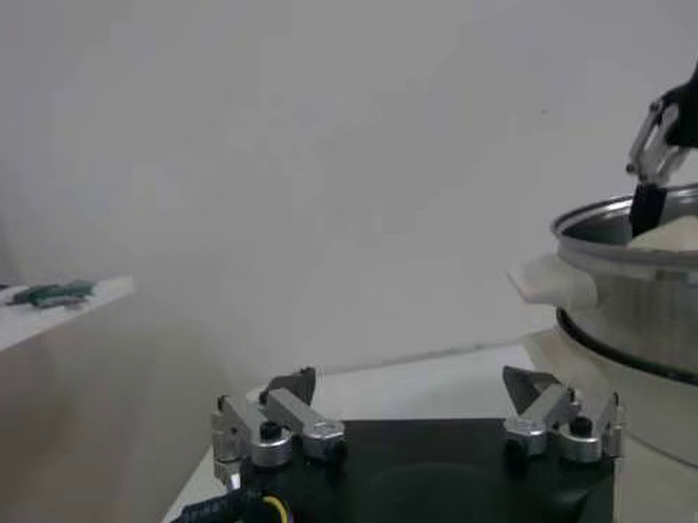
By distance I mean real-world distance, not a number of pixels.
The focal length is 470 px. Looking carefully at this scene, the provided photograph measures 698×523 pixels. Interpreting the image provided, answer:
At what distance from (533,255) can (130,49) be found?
2.053ft

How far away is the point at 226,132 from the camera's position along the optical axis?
66.3cm

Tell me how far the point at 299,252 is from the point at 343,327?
131 mm

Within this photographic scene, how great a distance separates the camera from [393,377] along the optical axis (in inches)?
25.76

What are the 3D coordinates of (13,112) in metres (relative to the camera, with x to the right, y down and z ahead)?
(-0.464, -0.206, 0.685)

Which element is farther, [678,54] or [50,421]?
[50,421]

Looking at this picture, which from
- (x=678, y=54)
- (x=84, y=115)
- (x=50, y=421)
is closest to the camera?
(x=678, y=54)

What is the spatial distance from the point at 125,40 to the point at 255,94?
18.6 centimetres

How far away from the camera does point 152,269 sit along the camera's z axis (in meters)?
0.71

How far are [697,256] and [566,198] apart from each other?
45.0cm

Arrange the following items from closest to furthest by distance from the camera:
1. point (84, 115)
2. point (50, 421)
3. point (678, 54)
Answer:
point (678, 54)
point (84, 115)
point (50, 421)

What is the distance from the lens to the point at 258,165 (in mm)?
668

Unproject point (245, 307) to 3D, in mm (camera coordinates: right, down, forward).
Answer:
(-154, 69, 714)

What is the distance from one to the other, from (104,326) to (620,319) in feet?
2.35

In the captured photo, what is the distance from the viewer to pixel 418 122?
633 mm

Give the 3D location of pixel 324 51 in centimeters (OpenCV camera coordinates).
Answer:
(-3.1, -27.9, 62.8)

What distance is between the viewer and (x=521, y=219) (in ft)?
2.12

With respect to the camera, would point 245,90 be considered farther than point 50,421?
No

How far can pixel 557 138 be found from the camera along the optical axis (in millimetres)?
619

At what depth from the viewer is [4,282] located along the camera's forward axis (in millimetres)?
738

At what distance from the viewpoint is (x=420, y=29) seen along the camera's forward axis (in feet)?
2.00

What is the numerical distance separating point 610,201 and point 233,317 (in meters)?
0.53

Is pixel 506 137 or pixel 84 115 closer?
pixel 506 137
